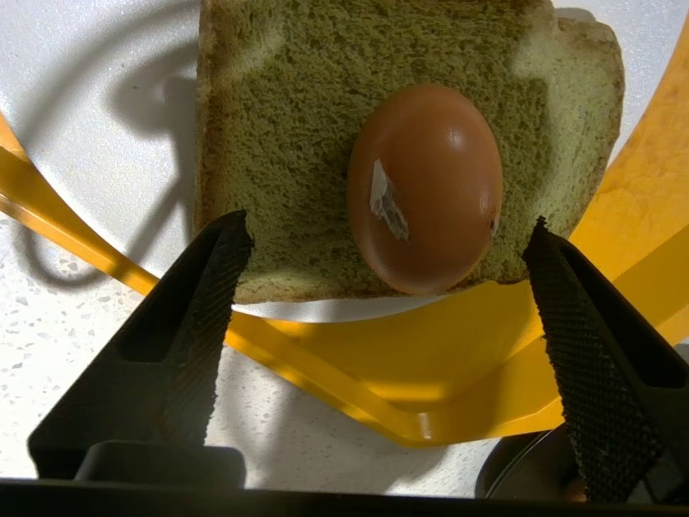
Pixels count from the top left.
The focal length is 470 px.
Does the egg fit in 5.9 cm of space side to side? Write 1 for yes and 0 for no. 1
What's the physical length of the egg? around 5.4 cm
Which one's further back, the bread or the egg? the bread
What distance is there between the bread and the white plate? around 5.8 cm
